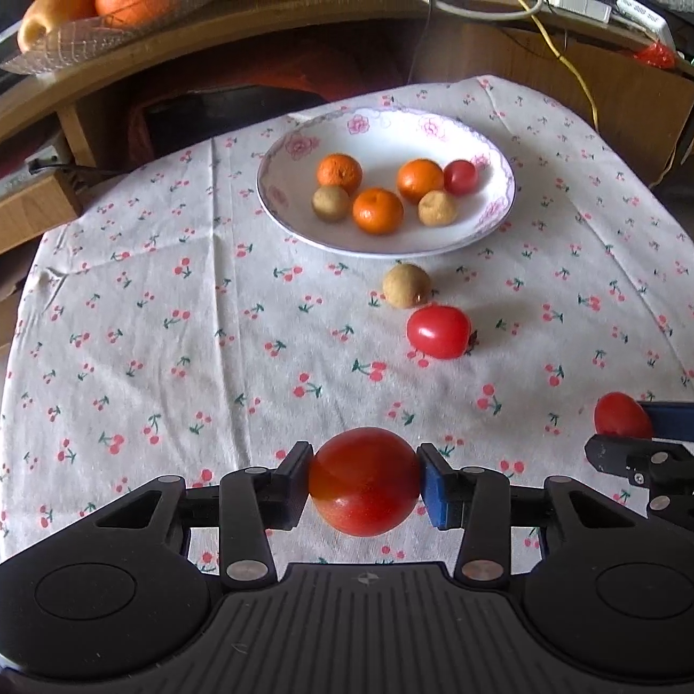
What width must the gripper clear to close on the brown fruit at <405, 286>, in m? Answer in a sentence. The brown fruit at <405, 286> is approximately 0.029 m in width.
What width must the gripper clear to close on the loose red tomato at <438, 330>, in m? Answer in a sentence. The loose red tomato at <438, 330> is approximately 0.035 m in width.
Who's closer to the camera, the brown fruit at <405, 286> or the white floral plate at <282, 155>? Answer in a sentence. Looking at the brown fruit at <405, 286> and the white floral plate at <282, 155>, the camera sits closer to the brown fruit.
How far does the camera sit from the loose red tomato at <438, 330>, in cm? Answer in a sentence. The estimated depth of the loose red tomato at <438, 330> from the camera is 20.7 cm.
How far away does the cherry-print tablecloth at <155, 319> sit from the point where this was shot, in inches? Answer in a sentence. Relative to the camera, the cherry-print tablecloth at <155, 319> sits at a depth of 9.4 in.
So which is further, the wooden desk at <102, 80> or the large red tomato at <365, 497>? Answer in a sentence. Of the wooden desk at <102, 80> and the large red tomato at <365, 497>, the more distant from the viewpoint is the wooden desk.
